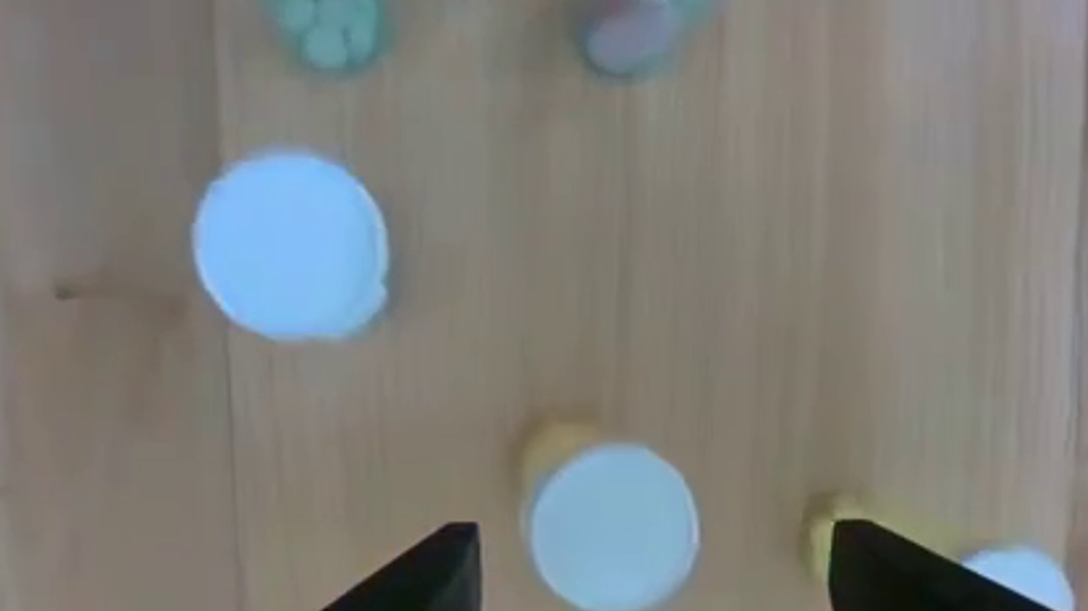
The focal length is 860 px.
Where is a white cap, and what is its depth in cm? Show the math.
Location: (289, 226)
Opposite edges: (195, 245), (386, 245)
Size in the image = 386 - 195 = 191 px
Real size ≈ 2.6 cm
Depth = focal length * real size / size in the image = 860 * 2.6 / 191 = 11.7 cm
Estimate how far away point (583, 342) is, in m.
0.187
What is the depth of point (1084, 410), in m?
0.256
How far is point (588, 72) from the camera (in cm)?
18.2
